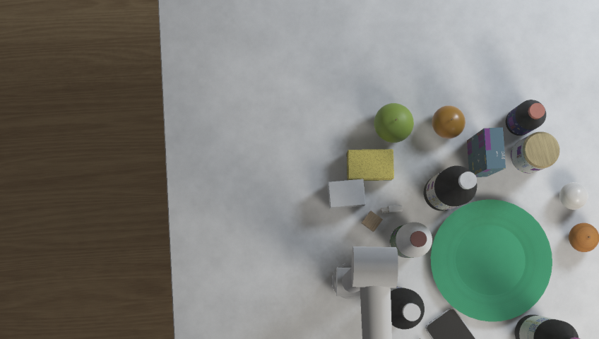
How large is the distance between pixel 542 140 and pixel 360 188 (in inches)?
14.75

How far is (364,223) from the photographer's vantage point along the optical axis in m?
1.843

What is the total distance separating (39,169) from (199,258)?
103.5cm

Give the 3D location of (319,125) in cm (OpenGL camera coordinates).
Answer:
(4.3, 9.4, -189.5)

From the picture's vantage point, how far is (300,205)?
1.878 m

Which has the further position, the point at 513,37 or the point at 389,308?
the point at 513,37

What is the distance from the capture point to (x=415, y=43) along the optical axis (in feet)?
6.277

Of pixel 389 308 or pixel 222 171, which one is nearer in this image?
pixel 389 308

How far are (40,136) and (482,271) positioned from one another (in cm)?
147.9

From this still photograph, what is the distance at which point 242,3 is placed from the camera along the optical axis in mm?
1922

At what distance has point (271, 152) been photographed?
1.889 metres

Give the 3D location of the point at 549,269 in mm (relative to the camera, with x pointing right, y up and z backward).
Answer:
(517, -207, -1850)

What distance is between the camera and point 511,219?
6.116 feet

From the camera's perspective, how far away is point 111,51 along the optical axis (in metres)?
2.741

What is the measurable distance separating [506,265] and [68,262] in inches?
54.73

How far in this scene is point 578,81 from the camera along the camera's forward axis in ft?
6.250
